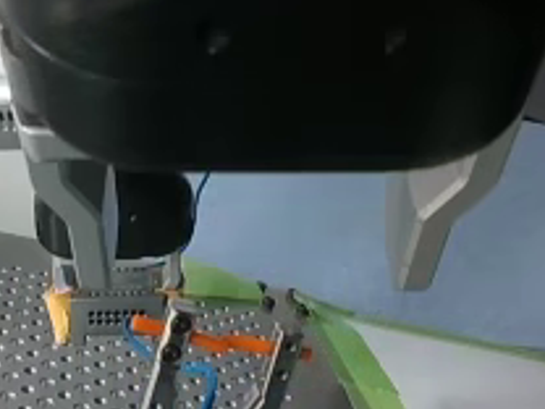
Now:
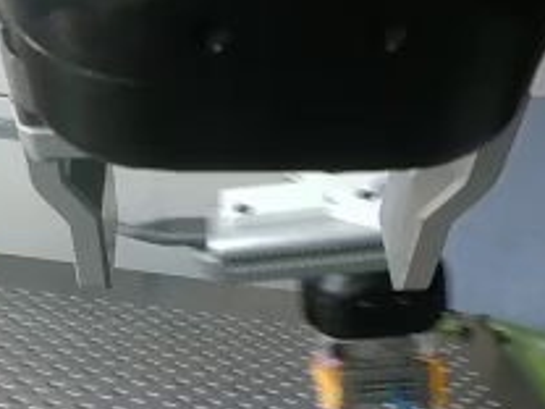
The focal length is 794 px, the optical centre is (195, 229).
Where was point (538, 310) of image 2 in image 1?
[350, 293]
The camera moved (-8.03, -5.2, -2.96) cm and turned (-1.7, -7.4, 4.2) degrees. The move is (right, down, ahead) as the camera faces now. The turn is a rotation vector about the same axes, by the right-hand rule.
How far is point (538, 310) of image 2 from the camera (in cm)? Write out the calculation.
Same point in image 1: (350, 293)
Lens distortion: small
Without the rotation = (350, 293) rotated by (1.7, 7.4, -4.2) degrees = (463, 255)
Shift in x = 463 - 538 = -75 px
Pixels from centre = 463 - 195 = 268 px
Depth = (focal length * move right - pixels from centre * move ahead) / shift = (794 * (-8.03) - 268 * (-2.96)) / (-75) = (-6375.82 - (-793.28)) / (-75) = -5582.54 / (-75) = 74.4 cm
